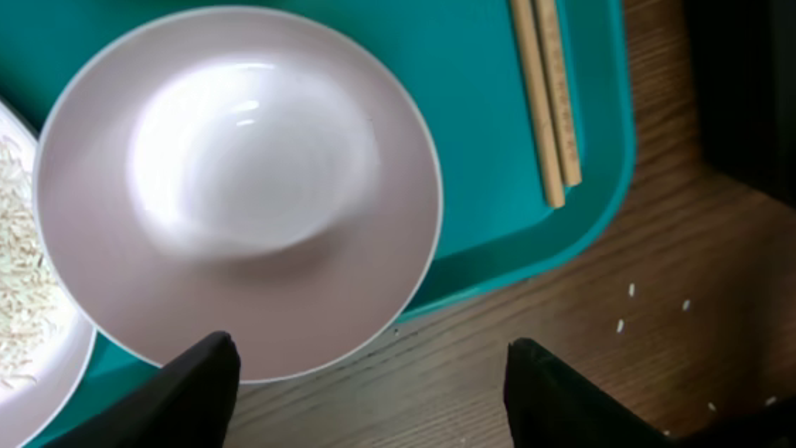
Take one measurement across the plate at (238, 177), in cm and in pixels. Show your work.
Physical size ≈ 12.0 cm
Opposite edges: (37, 156), (439, 227)
Size in pixels = √((439 − 37)² + (227 − 156)²) = 408 px
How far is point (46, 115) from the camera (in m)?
0.168
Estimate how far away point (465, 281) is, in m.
0.201
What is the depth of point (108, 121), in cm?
14.7
